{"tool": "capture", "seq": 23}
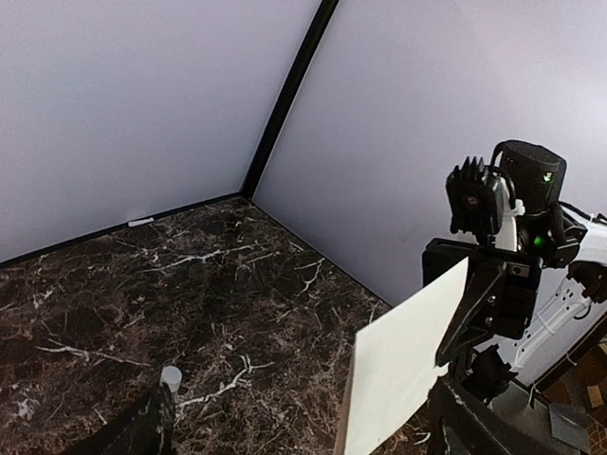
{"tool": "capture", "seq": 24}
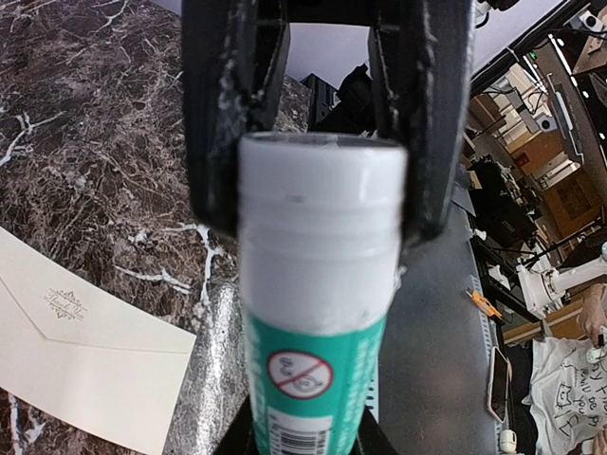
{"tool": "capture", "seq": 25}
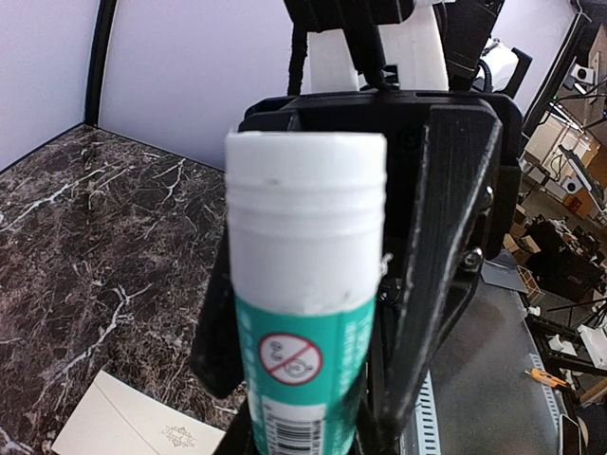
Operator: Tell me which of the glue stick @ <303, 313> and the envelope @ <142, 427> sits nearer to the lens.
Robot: The glue stick is nearer the lens.
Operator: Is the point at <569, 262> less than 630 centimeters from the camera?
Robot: Yep
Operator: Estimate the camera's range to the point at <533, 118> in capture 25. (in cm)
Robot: I'd estimate 58.7 centimeters.
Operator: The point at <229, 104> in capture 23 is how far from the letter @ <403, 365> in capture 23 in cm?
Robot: They're about 68.3 centimeters apart.
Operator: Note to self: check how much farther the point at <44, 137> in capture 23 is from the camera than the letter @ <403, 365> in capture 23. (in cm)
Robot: Around 22.7 centimeters, I think.
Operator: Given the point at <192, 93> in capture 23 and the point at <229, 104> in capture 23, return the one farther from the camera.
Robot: The point at <229, 104> in capture 23 is the farther one.
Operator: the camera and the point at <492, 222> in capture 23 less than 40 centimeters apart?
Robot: Yep
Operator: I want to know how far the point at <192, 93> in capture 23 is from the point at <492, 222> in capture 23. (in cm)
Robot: About 58.2 centimeters apart.
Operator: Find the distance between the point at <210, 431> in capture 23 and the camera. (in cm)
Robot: Around 35.6 centimeters.
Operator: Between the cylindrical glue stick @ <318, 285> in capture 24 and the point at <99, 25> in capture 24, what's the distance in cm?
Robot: My estimate is 53.9 centimeters.
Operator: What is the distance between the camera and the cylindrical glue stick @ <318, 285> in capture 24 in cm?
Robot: Around 4.1 centimeters.
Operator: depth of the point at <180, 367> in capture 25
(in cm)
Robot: It's about 33.8 centimeters away.
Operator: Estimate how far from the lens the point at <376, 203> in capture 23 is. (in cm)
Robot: About 79.3 centimeters from the camera.
